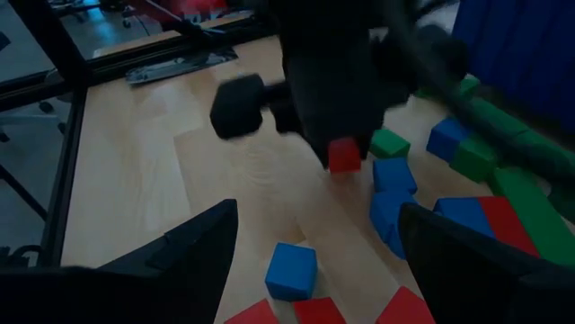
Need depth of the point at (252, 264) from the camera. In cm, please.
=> ~23.7 centimetres
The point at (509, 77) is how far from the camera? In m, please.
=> ~0.293 metres
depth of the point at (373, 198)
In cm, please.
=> ~23.7 centimetres
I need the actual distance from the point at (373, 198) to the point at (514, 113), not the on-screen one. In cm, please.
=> ~22.9 centimetres
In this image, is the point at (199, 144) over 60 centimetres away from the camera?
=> No
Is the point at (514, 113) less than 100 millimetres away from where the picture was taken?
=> No
